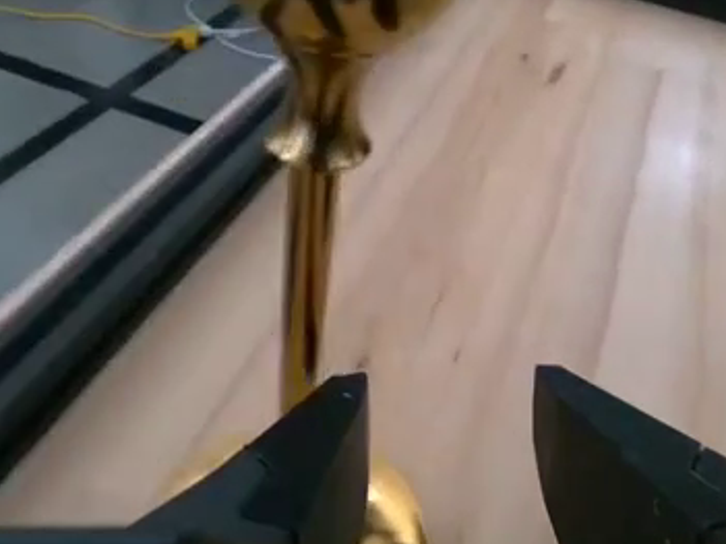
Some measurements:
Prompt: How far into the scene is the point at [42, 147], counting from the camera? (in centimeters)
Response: 166.6 cm.

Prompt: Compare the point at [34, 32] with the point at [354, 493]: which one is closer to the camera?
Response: The point at [354, 493].

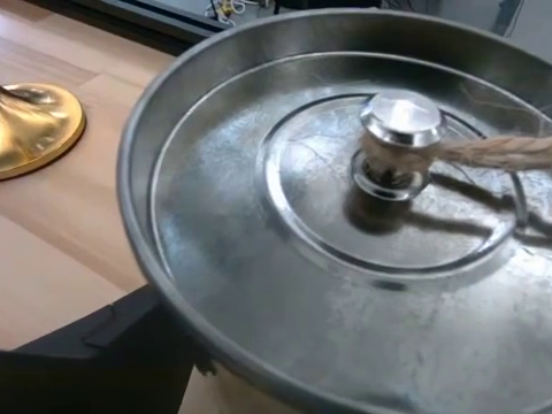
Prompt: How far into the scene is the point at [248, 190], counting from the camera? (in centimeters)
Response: 9.8 cm.

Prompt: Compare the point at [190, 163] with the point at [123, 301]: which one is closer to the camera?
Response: The point at [123, 301].

